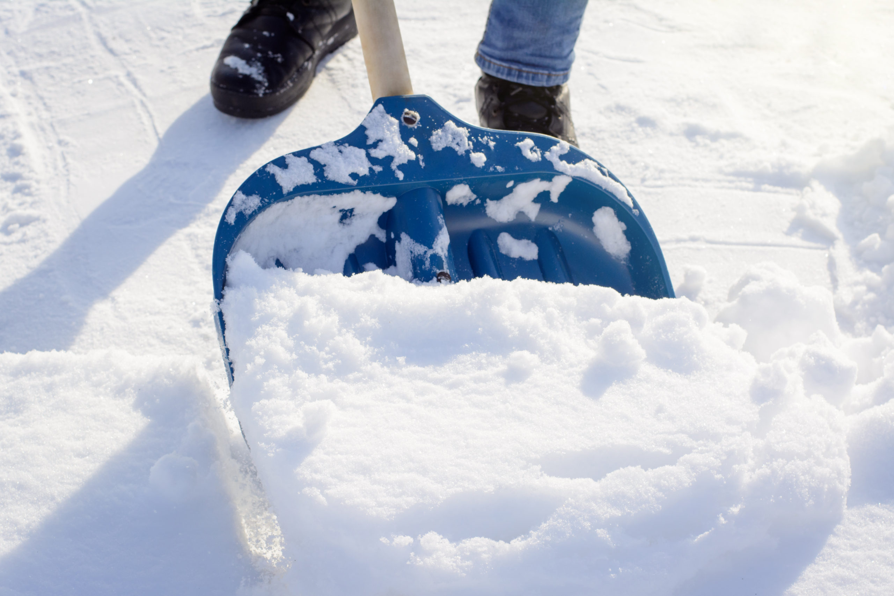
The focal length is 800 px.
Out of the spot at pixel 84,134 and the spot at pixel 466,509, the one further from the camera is the spot at pixel 84,134.
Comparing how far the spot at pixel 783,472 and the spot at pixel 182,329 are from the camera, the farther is the spot at pixel 182,329.
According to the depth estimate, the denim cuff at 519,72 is 0.825m from the camera.
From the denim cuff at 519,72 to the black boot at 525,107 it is 0.036m.
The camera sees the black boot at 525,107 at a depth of 0.829m.
